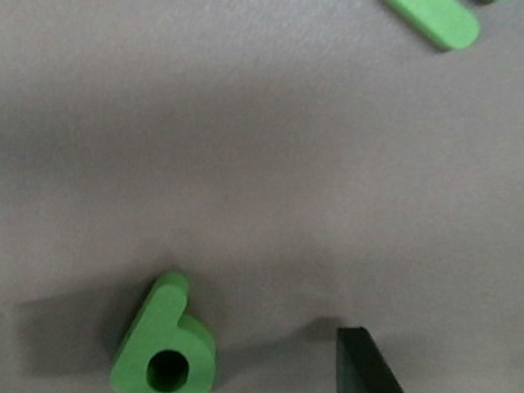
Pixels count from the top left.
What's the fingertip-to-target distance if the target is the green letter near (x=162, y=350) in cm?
0.8

